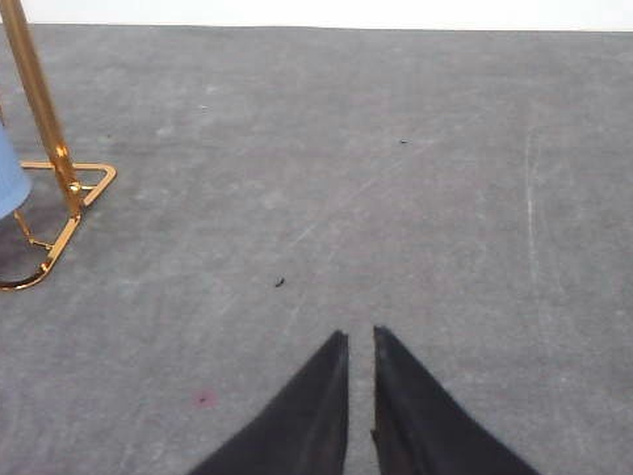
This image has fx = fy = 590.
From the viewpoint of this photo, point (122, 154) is 0.437m away.
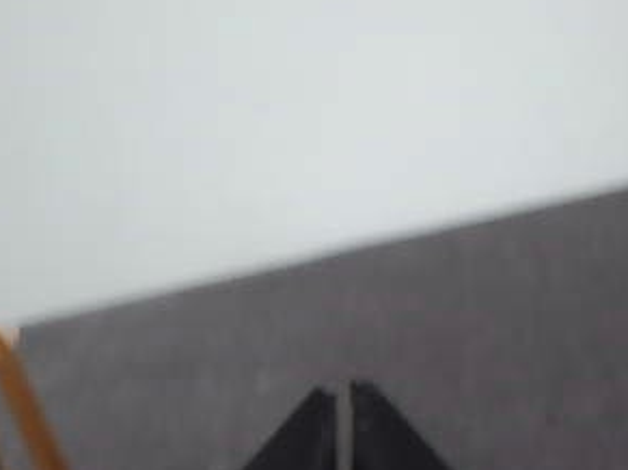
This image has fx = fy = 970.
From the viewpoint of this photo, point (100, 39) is 0.745m away.
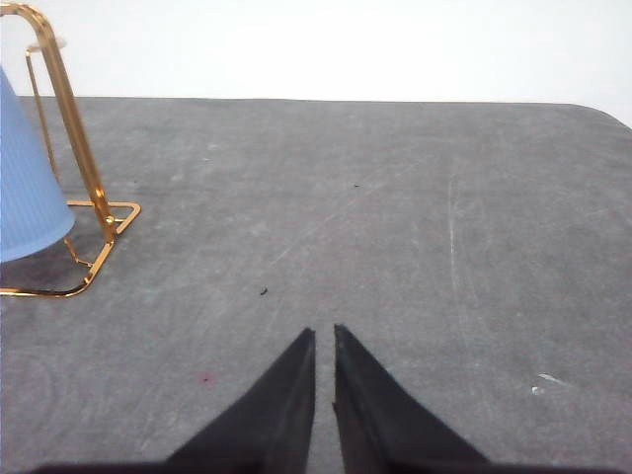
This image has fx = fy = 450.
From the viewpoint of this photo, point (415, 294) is 0.311m away.
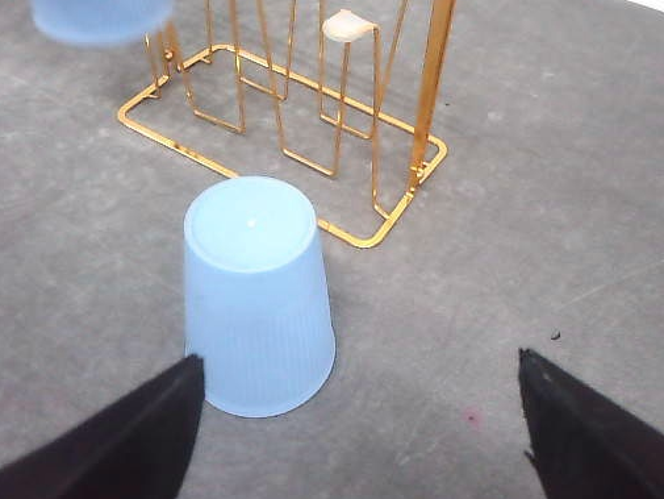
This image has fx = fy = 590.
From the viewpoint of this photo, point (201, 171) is 0.425m away.
